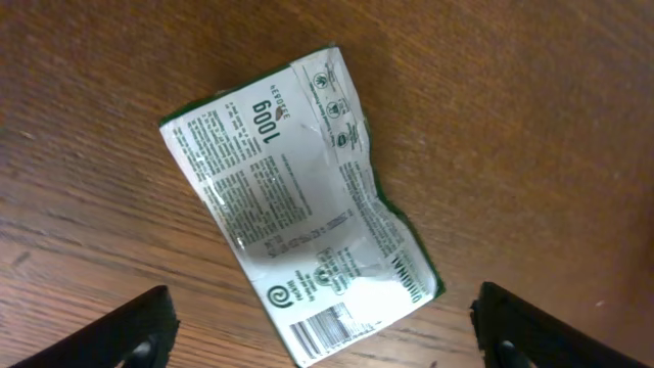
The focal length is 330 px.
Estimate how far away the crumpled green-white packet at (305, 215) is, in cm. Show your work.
True size ~ 8.2 cm
Opposite edges: (247, 85), (360, 338)
Apparent size = sqrt((360 - 247)**2 + (338 - 85)**2) = 277 px
Depth = focal length * true size / apparent size = 330 * 8.2 / 277 = 9.8 cm
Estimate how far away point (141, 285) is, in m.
0.116
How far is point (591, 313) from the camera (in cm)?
16.0
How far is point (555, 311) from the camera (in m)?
0.155
